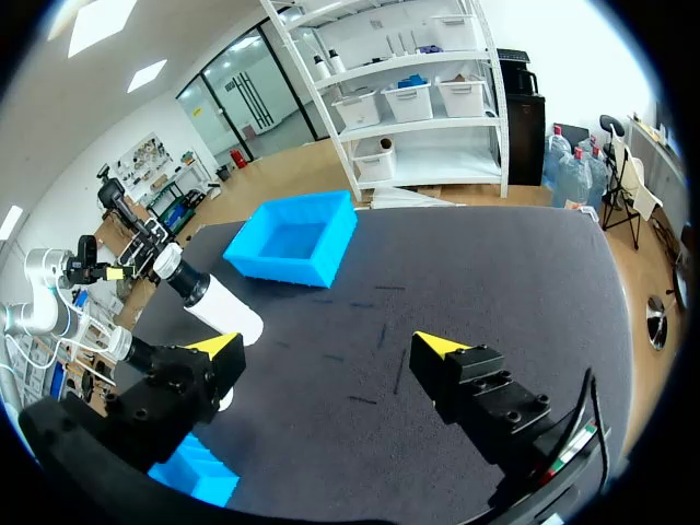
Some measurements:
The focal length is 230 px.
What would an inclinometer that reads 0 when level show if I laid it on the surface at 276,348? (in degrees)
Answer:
0
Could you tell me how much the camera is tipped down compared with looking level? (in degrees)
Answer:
45
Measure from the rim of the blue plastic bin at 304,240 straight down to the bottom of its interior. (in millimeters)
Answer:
68
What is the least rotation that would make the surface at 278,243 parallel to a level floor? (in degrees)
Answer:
4
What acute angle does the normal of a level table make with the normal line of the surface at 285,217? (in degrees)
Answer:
82
